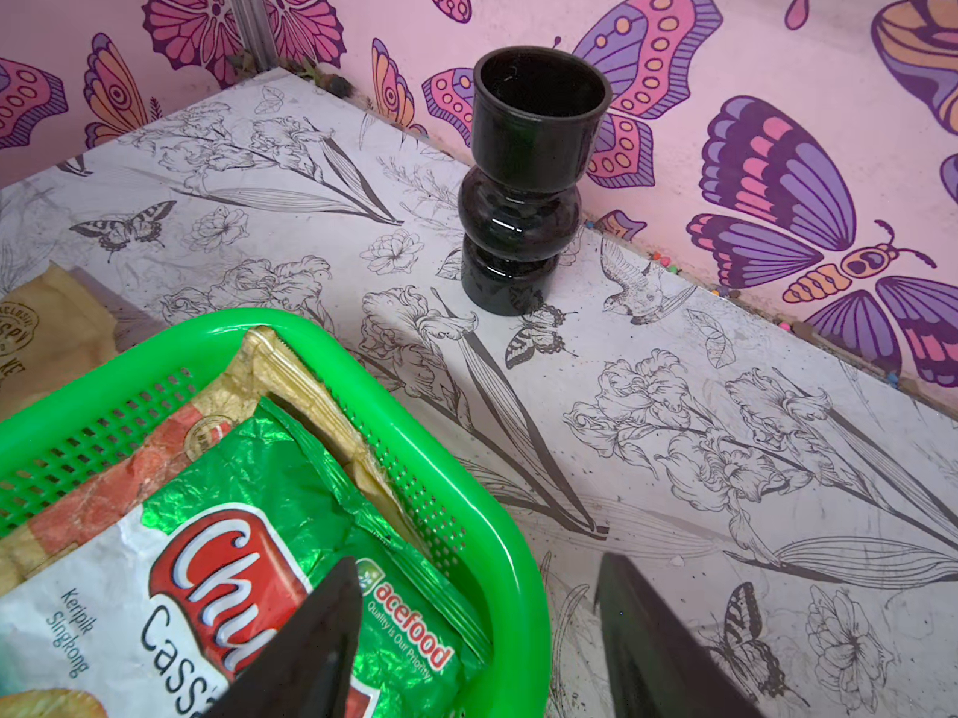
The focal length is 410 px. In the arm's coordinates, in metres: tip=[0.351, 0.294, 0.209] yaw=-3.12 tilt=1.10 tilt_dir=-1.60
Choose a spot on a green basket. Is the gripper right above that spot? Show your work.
Green basket: at (21, 465)
Where the gripper would land: (458, 626)
Gap right in the picture ≈ -0.214 m
Gap up in the picture ≈ 0.056 m
Picture right, in the arm's axes = (cos(yaw), sin(yaw)) = (cos(-3.12), sin(-3.12)) = (-1.000, -0.022)
Picture up, in the arm's axes = (-sin(yaw), cos(yaw)) = (0.022, -1.000)
Move = gap right × picture right + gap up × picture up = -0.214 × (-1.000, -0.022) + 0.056 × (0.022, -1.000) = (0.215, -0.051) m
Goal = tip + move = (0.351, 0.294) + (0.215, -0.051) = (0.566, 0.243) m
Distance to move = √(0.215² + (-0.051)²) = 0.221 m
Lined up (within 0.02 m)? 0.221 ≥ 0.02, so no
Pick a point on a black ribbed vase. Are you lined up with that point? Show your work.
Black ribbed vase: at (539, 93)
Where the gripper would land: (458, 626)
Gap right in the picture ≈ 0.042 m
Gap up in the picture ≈ 0.310 m
Picture right, in the arm's axes = (cos(yaw), sin(yaw)) = (cos(-3.12), sin(-3.12)) = (-1.000, -0.022)
Picture up, in the arm's axes = (-sin(yaw), cos(yaw)) = (0.022, -1.000)
Move = gap right × picture right + gap up × picture up = 0.042 × (-1.000, -0.022) + 0.310 × (0.022, -1.000) = (-0.035, -0.311) m
Goal = tip + move = (0.351, 0.294) + (-0.035, -0.311) = (0.316, -0.017) m
Distance to move = √((-0.035)² + (-0.311)²) = 0.313 m
Lined up (within 0.02 m)? 0.313 ≥ 0.02, so no
